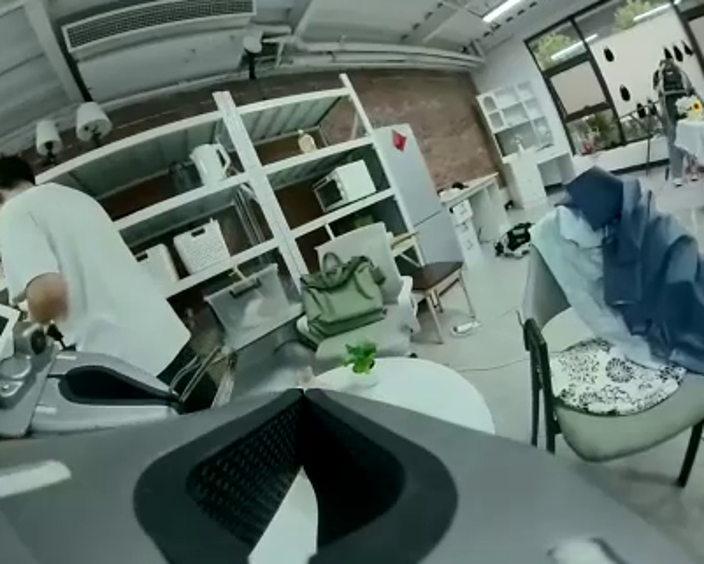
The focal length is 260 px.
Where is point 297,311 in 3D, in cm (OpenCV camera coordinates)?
(-31.1, 17.5, 150.7)

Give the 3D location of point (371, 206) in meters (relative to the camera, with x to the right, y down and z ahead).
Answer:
(0.166, -0.614, 2.128)

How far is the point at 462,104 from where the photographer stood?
3.638 m

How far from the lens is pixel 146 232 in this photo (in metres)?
1.391

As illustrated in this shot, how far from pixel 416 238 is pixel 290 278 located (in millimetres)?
1001

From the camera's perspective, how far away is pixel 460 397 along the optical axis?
1.396ft

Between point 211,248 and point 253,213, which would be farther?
point 253,213

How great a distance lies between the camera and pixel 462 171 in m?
3.466

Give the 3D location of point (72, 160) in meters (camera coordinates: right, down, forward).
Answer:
(-1.403, -0.608, 0.827)

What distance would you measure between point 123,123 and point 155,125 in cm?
26.5

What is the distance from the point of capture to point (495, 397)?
43.97 inches

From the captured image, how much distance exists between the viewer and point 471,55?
322.8cm

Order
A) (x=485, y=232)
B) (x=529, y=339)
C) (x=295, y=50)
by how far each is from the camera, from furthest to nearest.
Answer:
1. (x=485, y=232)
2. (x=295, y=50)
3. (x=529, y=339)

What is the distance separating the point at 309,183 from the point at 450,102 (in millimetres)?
2909

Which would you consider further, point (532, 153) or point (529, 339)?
point (532, 153)

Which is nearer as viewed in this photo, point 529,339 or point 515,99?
point 529,339

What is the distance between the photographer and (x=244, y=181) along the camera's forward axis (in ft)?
4.443

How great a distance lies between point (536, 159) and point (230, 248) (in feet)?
13.876

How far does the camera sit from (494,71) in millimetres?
3524

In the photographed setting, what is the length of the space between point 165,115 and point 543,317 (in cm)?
262.0

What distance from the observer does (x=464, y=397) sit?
42.1cm

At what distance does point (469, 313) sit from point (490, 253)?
111.9cm

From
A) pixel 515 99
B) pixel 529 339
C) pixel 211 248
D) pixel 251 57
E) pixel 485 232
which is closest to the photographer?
pixel 529 339
